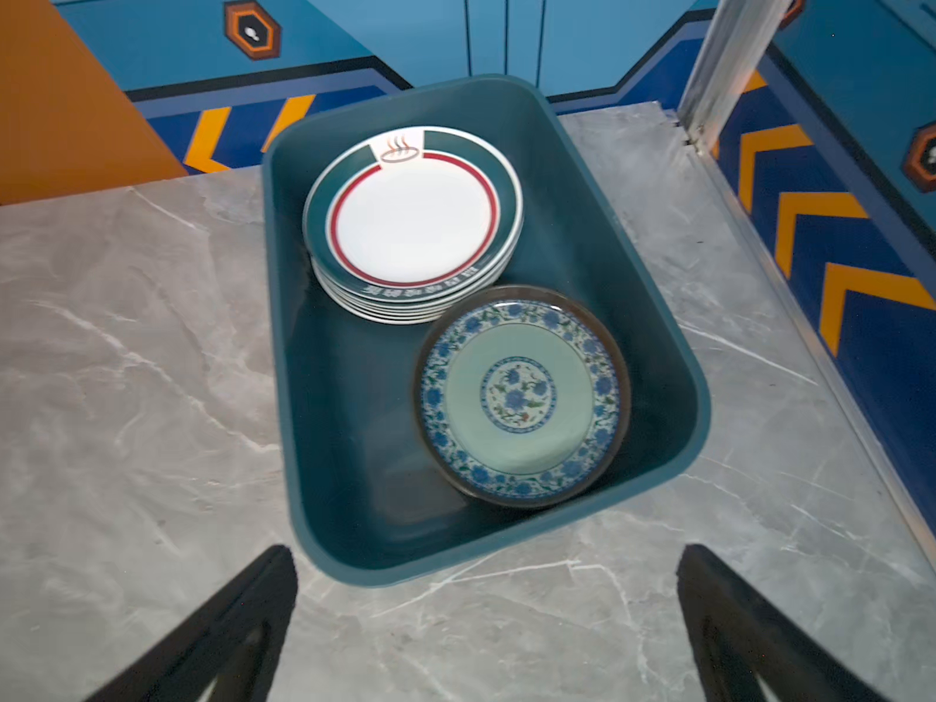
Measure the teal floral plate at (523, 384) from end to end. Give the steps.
True size ≈ 15.1 cm
Opposite edges: (522, 286), (522, 507)
Size in the image = 507 - 286 = 221 px
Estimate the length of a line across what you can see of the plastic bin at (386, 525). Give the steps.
True size ≈ 24.9 cm
Opposite edges: (276, 374), (639, 259)
Size in the image = √((639 - 276)² + (374 - 259)²) = 381 px
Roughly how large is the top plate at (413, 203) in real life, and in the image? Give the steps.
True size ≈ 18.2 cm
Opposite edges: (305, 238), (521, 190)
Size in the image = √((521 - 305)² + (238 - 190)²) = 221 px
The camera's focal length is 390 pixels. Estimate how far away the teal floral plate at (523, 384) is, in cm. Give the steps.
Distance = focal length × true size / size in the image = 390 × 15.1 / 221 = 26.6 cm
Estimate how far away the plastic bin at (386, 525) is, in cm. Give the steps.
Distance = focal length × true size / size in the image = 390 × 24.9 / 381 = 25.5 cm
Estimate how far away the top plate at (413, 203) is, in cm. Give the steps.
Distance = focal length × true size / size in the image = 390 × 18.2 / 221 = 32.1 cm
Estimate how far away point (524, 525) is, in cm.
20.5
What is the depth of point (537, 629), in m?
0.248
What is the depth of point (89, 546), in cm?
27.4
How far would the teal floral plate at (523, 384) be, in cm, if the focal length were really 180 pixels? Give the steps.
Distance = focal length × true size / size in the image = 180 × 15.1 / 221 = 12.3 cm
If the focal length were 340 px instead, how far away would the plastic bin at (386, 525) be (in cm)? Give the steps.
Distance = focal length × true size / size in the image = 340 × 24.9 / 381 = 22.2 cm
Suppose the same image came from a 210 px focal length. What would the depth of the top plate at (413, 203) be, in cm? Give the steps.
Distance = focal length × true size / size in the image = 210 × 18.2 / 221 = 17.3 cm
